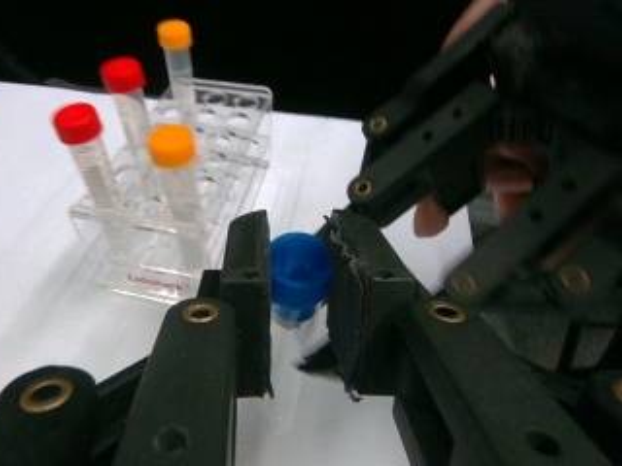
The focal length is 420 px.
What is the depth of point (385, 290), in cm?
7.3
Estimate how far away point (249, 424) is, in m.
0.222
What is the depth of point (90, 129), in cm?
19.6
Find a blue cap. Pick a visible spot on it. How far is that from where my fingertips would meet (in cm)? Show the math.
Where the fingertips would meet: at (297, 257), depth ≈ 11.2 cm
Blue cap: at (300, 257), depth ≈ 9.1 cm
Ahead = object depth - fingertip depth = 9.1 - 11.2 = -2.1 cm
Right of the fingertips ≈ -0.1 cm
Down from the fingertips ≈ -0.1 cm
Total distance = sqrt(ahead^2 + right^2 + down^2) = sqrt((-2.1)^2 + (-0.1)^2 + (-0.1)^2) = 2.1 cm
